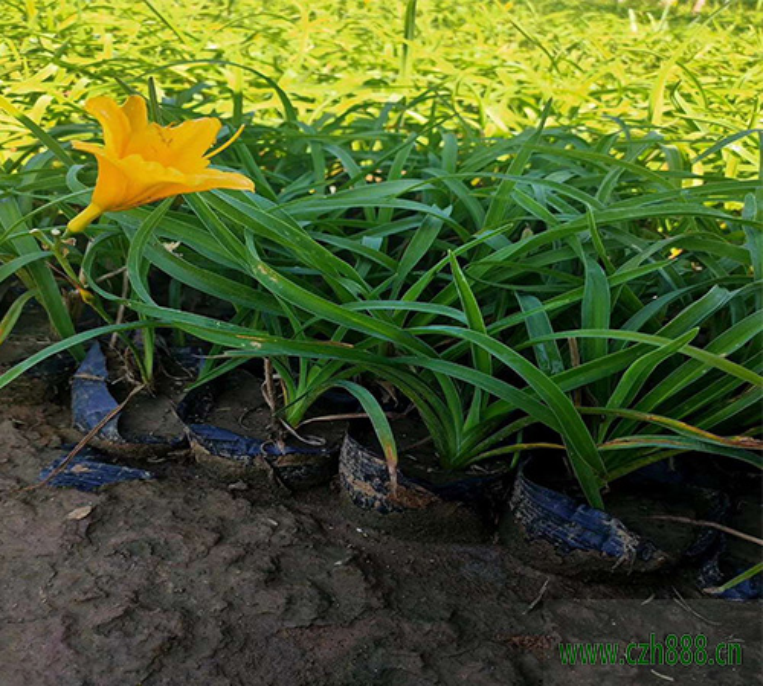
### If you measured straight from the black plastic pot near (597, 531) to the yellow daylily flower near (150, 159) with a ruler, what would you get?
32.5 centimeters.

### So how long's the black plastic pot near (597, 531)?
12.1 centimeters.

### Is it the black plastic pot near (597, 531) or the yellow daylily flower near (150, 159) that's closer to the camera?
The yellow daylily flower.

